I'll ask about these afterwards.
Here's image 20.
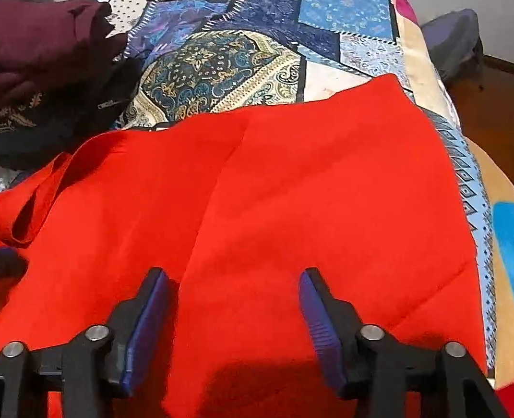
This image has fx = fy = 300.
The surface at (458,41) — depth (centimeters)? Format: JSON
{"estimate_cm": 88.8}
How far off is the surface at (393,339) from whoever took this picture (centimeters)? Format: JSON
{"estimate_cm": 7.3}
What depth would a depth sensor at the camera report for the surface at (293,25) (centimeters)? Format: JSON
{"estimate_cm": 46.5}
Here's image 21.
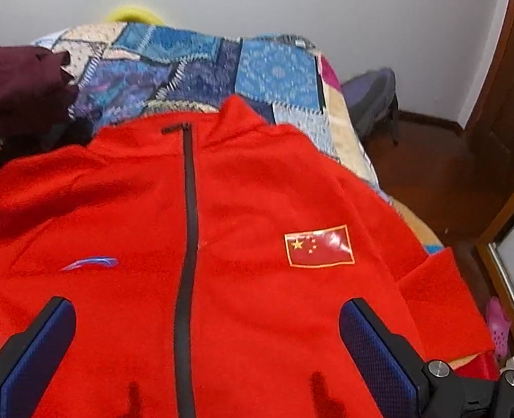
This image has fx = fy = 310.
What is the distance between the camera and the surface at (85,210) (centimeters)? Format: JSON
{"estimate_cm": 29.6}
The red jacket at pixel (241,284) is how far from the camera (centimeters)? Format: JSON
{"estimate_cm": 22.9}
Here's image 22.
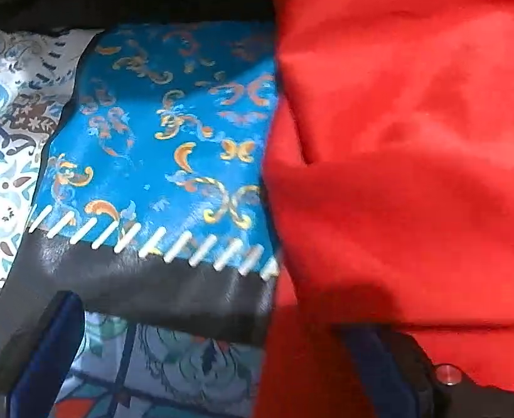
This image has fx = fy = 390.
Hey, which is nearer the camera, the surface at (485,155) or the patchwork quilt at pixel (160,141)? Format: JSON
{"estimate": "surface at (485,155)"}
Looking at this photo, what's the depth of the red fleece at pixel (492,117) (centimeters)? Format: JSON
{"estimate_cm": 11.9}
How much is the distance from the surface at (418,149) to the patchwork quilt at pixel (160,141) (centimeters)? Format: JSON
{"estimate_cm": 10.3}
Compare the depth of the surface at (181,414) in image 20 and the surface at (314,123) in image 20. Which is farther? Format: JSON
{"estimate": "surface at (314,123) in image 20"}
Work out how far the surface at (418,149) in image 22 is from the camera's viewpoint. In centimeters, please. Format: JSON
{"estimate_cm": 11.3}
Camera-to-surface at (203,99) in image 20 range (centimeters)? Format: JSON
{"estimate_cm": 28.5}
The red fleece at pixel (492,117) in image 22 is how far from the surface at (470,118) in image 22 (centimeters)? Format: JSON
{"estimate_cm": 0.9}
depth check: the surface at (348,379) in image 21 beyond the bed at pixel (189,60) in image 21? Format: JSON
{"estimate": false}
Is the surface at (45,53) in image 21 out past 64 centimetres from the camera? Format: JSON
{"estimate": false}
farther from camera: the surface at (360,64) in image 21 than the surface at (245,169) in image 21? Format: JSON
{"estimate": true}
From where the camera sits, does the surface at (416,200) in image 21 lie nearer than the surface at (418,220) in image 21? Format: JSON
{"estimate": false}
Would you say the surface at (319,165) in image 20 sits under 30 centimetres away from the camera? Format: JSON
{"estimate": true}
